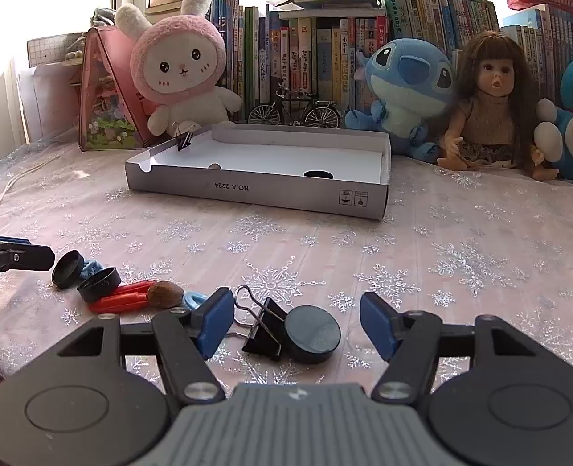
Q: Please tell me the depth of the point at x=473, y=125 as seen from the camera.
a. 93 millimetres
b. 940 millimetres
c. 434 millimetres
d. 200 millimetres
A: c. 434 millimetres
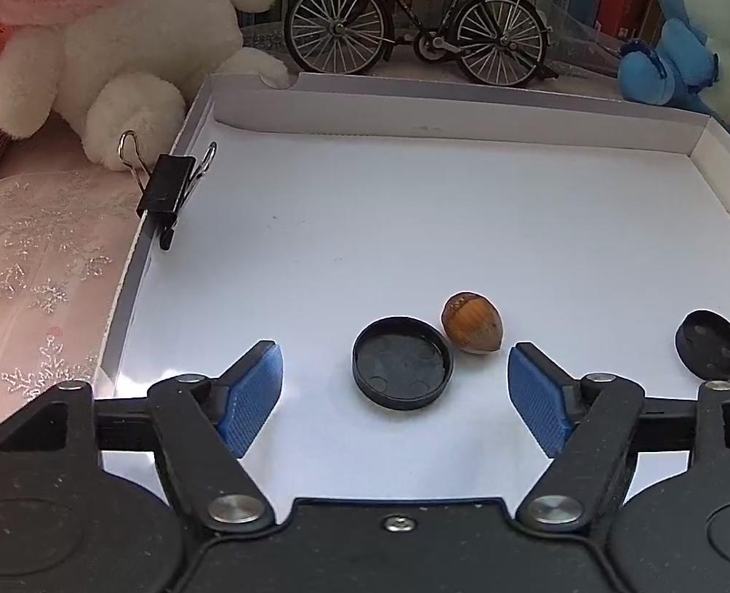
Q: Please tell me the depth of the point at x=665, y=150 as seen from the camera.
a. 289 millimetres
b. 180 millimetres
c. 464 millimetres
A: a. 289 millimetres
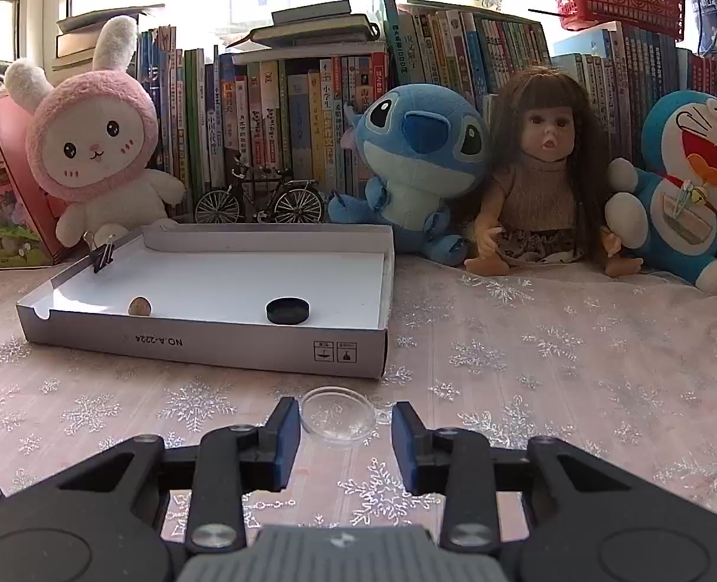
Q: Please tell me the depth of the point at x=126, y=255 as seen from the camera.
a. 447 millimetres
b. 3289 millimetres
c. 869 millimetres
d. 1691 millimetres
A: a. 447 millimetres
